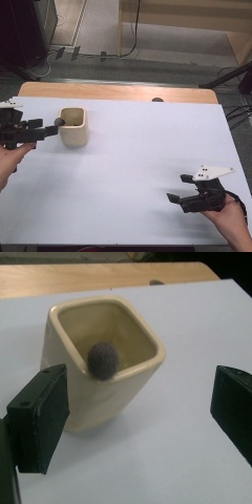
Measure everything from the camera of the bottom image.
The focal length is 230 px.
Grasp planning: width of the ball at pixel (103, 360)? Answer in a sentence.
Width-wise, the ball at pixel (103, 360) comes in at 0.8 in.
what depth is the ball at pixel (103, 360) at
Answer in a sentence.
The z-distance from the camera to the ball at pixel (103, 360) is 5.3 in.
Measure the cup at pixel (115, 394) to the ball at pixel (103, 360), straight line. Answer in a sentence.
Between the cup at pixel (115, 394) and the ball at pixel (103, 360), the distance is 2.3 in.
